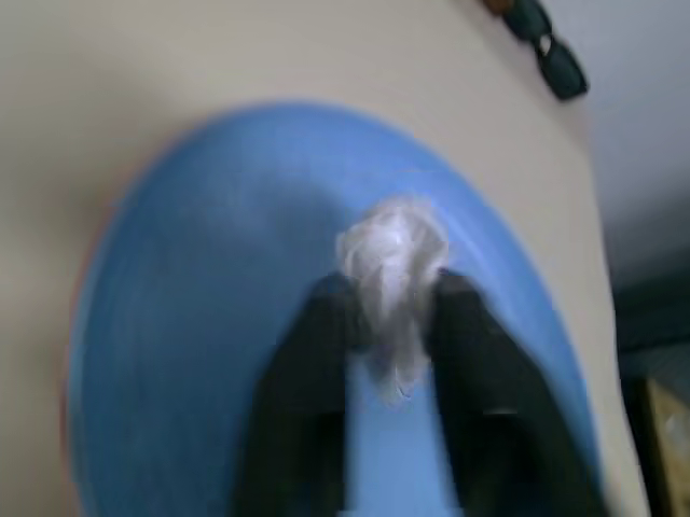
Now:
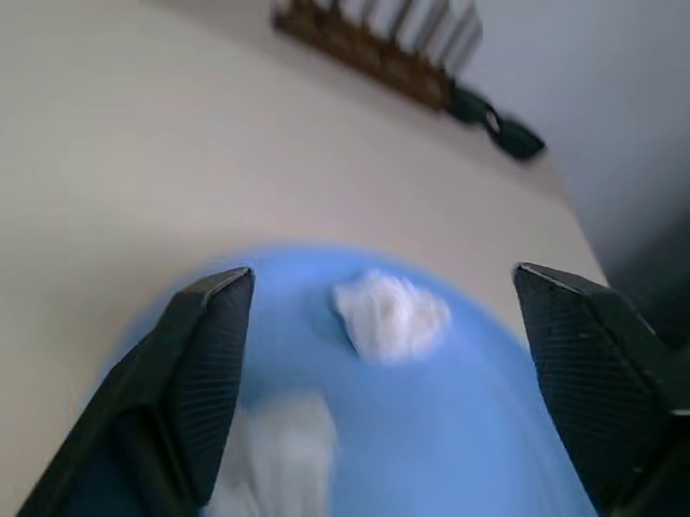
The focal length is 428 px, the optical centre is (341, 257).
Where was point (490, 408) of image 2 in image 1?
hidden
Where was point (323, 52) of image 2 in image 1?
out of view
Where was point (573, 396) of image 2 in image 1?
on the gripper
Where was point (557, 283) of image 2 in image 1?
on the gripper
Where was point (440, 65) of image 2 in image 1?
out of view
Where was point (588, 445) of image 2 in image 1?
on the gripper
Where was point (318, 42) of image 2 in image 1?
out of view
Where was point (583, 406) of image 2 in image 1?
on the gripper
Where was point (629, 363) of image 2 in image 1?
on the gripper
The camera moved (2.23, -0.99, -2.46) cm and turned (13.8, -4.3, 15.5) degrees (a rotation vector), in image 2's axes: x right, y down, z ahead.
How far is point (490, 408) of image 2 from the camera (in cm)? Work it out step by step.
Same point in image 1: hidden, so can't triangulate
Depth ~ 21.1 cm
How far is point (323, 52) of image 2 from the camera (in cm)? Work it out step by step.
Same point in image 1: out of view, so can't triangulate
Depth ~ 48.9 cm
